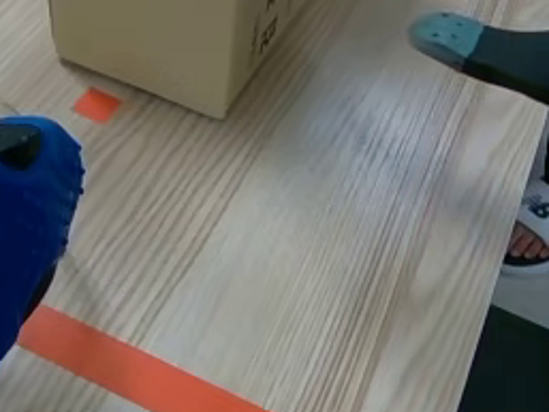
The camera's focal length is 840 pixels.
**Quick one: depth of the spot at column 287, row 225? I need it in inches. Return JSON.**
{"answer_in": 15.0}

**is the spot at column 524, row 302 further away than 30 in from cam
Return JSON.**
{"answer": true}

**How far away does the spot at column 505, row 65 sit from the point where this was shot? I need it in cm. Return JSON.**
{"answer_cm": 32.9}

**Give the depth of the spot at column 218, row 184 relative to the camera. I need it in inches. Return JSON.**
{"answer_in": 15.3}

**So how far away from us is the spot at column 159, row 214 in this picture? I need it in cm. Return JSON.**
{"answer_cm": 37.6}

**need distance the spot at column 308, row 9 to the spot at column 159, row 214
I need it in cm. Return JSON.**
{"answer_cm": 16.5}

